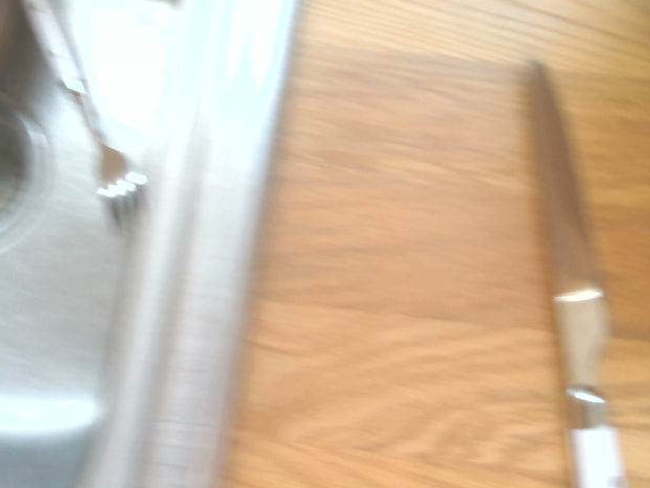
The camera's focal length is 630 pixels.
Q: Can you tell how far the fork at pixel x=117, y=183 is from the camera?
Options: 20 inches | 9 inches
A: 9 inches
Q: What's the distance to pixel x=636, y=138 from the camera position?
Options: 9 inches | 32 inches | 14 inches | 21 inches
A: 9 inches
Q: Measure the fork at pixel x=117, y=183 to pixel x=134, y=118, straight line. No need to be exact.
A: 1 inch.
